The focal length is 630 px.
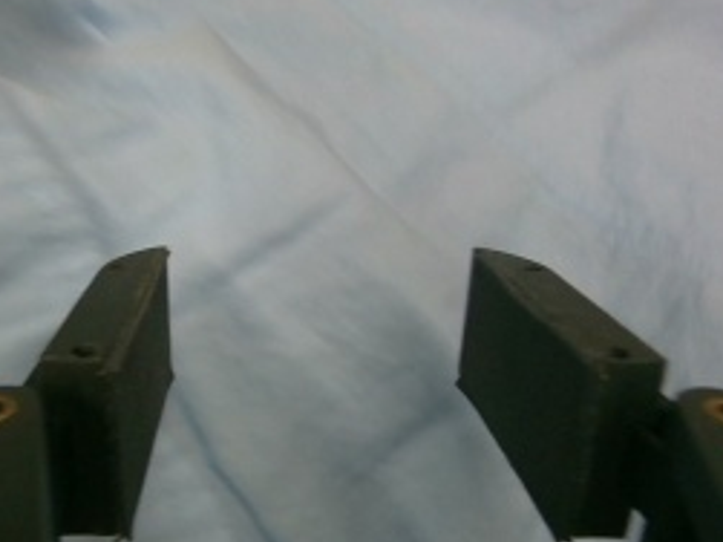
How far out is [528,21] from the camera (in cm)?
21.4

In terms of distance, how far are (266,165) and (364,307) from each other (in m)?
0.05

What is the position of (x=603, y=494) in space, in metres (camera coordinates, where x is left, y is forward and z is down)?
(-0.027, 0.076, 0.025)

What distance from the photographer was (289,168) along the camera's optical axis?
0.17 meters

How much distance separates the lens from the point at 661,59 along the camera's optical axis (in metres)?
0.22

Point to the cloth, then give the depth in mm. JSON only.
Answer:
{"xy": [347, 125], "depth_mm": 179}

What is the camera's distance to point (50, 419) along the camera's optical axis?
0.208 ft

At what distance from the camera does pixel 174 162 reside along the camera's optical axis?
160mm

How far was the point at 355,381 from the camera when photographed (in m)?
0.14

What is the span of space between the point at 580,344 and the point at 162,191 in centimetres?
11.2

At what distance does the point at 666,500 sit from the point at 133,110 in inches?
5.89

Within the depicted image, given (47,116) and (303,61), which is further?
(303,61)

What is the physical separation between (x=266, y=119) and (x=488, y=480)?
4.19 inches

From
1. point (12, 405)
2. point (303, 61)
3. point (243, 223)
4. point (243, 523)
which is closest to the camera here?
point (12, 405)

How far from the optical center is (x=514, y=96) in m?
0.20

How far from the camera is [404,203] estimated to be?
169mm

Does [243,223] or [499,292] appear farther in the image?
[243,223]

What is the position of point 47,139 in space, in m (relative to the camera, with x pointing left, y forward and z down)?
(0.083, 0.154, -0.035)
